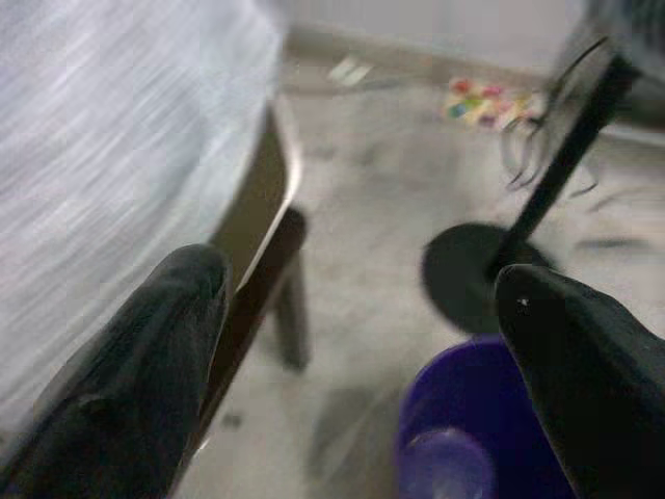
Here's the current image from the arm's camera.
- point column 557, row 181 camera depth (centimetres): 64.5
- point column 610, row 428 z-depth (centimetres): 6.5
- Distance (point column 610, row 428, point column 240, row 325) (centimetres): 32.9
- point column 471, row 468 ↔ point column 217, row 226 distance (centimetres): 69.6
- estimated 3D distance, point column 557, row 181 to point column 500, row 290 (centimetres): 63.1
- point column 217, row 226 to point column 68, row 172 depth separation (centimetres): 2.9
